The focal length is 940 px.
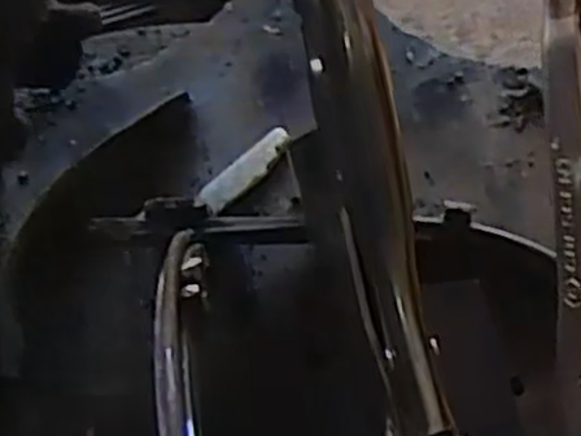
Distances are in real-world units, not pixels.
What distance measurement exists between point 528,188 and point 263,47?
125 mm

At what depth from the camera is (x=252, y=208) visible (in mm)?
387

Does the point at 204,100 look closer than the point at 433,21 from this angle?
Yes

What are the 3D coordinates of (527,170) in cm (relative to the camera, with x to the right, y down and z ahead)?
(9.7, -1.9, 38.2)

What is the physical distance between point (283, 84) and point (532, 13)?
3.288ft

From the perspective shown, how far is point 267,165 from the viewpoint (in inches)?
15.24

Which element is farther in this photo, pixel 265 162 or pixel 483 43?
pixel 483 43

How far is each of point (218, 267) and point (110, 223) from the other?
0.155ft

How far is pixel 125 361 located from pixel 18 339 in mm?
42

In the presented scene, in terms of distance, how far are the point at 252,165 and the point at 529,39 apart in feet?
3.283

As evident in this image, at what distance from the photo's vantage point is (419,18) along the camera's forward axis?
1303mm

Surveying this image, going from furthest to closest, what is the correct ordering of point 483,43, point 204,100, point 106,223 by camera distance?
1. point 483,43
2. point 204,100
3. point 106,223

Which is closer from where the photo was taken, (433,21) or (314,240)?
(314,240)

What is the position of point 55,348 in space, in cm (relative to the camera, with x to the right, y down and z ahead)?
(-9.4, 5.2, 37.9)

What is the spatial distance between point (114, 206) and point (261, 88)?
0.255ft

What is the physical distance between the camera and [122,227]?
0.355 m

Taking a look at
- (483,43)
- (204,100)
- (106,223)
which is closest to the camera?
(106,223)

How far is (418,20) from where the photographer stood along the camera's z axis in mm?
1303

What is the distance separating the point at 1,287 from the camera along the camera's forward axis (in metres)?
0.381

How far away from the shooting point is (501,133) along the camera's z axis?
0.386m

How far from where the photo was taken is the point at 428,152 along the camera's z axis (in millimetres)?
387

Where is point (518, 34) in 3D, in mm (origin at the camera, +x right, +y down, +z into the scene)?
(317, -256, 1302)

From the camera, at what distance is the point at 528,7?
1.304 metres
